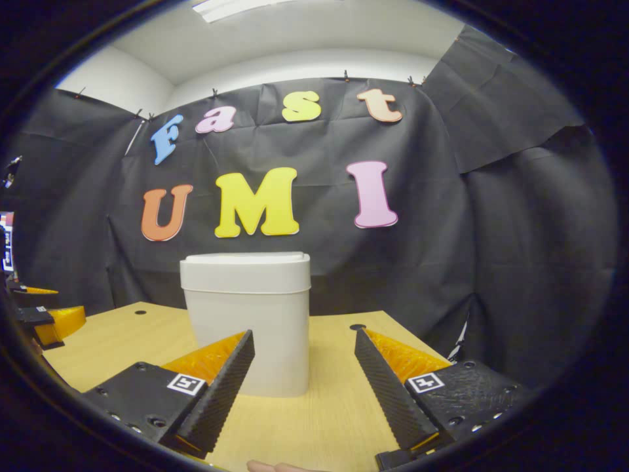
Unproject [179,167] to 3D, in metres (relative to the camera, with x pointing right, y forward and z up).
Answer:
(-0.668, 0.831, 0.397)

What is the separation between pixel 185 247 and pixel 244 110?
0.840 meters

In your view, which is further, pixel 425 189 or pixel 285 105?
pixel 285 105

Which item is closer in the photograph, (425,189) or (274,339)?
(274,339)

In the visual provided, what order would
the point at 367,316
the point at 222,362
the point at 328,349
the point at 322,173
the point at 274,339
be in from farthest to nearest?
the point at 322,173, the point at 367,316, the point at 328,349, the point at 274,339, the point at 222,362

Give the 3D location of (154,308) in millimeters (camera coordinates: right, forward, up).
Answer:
(-712, 677, -363)

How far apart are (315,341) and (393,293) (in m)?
0.393

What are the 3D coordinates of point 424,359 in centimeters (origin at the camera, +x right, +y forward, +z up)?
(6.3, 8.6, -7.8)

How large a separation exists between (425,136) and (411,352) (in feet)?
3.265

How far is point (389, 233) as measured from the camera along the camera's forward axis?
0.761 meters

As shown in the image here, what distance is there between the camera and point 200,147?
841 mm

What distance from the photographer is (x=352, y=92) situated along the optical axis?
2.761 feet

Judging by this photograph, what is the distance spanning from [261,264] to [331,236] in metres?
0.531

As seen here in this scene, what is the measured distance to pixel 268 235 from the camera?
2.635 ft

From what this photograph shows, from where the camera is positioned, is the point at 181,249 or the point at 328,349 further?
the point at 181,249

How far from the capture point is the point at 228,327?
261 millimetres

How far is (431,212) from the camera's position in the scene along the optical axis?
74.7 cm

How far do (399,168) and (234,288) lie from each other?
2.568 feet

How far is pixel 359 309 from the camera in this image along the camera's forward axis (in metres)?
0.771

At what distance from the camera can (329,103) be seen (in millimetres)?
849

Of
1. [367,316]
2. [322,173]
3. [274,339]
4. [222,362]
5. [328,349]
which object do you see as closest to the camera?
[222,362]

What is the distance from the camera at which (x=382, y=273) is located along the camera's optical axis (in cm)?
76.3

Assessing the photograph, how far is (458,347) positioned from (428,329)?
28.7 cm
